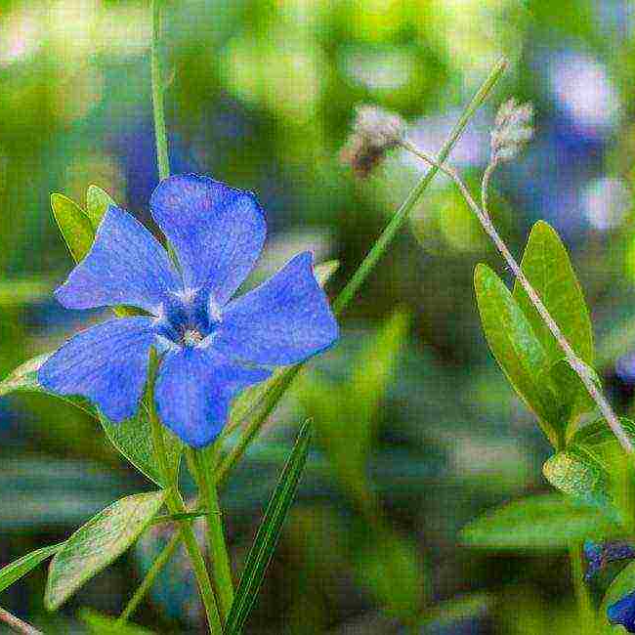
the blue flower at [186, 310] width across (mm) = 31
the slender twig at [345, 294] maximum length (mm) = 74
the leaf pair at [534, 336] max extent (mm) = 25
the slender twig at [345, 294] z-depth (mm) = 185
